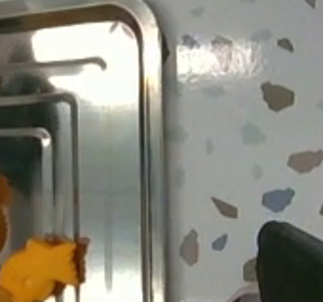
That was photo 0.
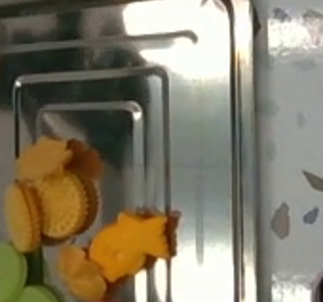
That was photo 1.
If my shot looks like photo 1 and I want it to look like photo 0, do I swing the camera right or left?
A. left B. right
B.
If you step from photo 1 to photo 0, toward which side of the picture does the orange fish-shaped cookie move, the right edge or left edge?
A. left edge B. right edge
A.
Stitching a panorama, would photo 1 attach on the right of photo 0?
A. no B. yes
A.
